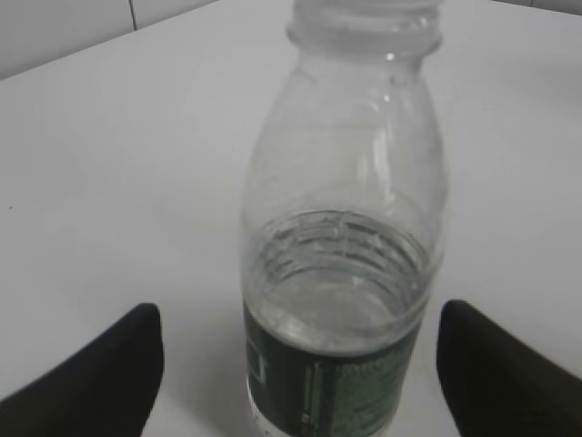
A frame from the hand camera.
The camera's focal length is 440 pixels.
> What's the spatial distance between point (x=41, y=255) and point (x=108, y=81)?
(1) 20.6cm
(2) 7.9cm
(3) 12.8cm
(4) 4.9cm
1
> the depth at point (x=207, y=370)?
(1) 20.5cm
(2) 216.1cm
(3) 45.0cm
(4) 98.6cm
1
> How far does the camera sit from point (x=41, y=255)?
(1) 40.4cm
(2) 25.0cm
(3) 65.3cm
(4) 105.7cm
2
